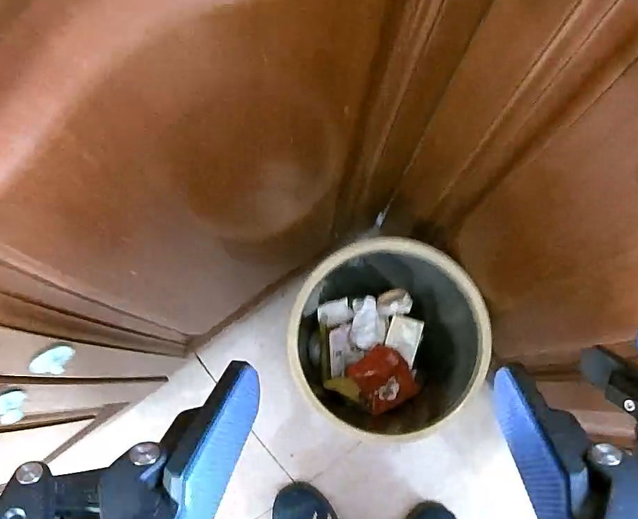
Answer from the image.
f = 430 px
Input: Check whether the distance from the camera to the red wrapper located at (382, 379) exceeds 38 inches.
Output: no
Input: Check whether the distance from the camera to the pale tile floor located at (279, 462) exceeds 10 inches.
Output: yes
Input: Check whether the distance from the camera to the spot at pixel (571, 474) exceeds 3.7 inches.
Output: no
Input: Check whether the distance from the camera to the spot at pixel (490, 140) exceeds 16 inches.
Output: no
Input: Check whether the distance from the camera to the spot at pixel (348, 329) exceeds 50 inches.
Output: no
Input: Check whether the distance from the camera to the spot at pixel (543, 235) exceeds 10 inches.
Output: yes
